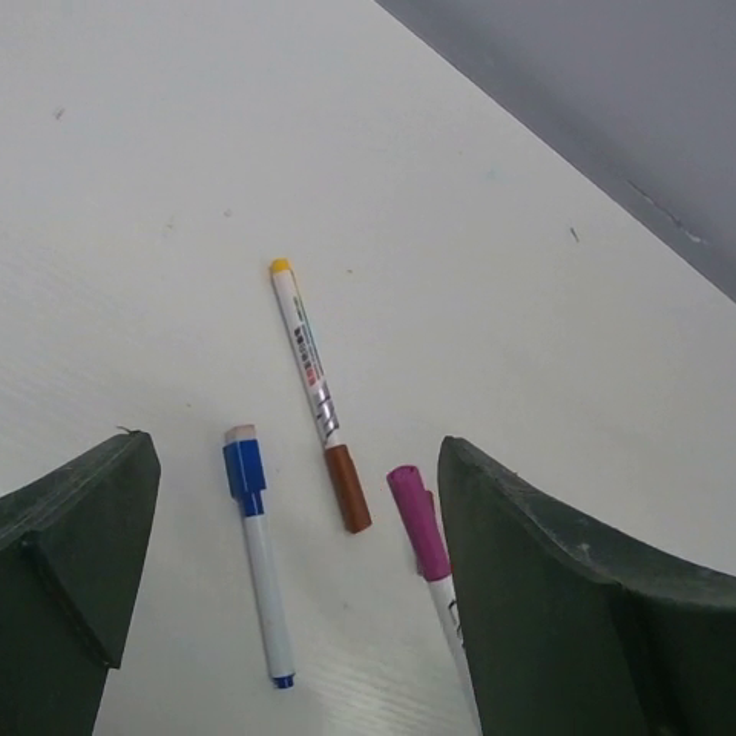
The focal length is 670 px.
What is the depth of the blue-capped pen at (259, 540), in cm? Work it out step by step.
Real size ≈ 11.0 cm
Edge pixels: (236, 428), (289, 686)
Apparent size = √((289 − 236)² + (686 − 428)²) = 263 px
Distance from the camera = focal length × real size / apparent size = 670 × 11.0 / 263 = 28.0 cm
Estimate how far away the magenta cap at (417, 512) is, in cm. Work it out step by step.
Real size ≈ 5.8 cm
Edge pixels: (400, 466), (441, 579)
Apparent size = √((441 − 400)² + (579 − 466)²) = 120 px
Distance from the camera = focal length × real size / apparent size = 670 × 5.8 / 120 = 32.4 cm
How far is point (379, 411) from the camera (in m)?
0.349
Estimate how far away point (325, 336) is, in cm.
34.8
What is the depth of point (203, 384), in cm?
30.2
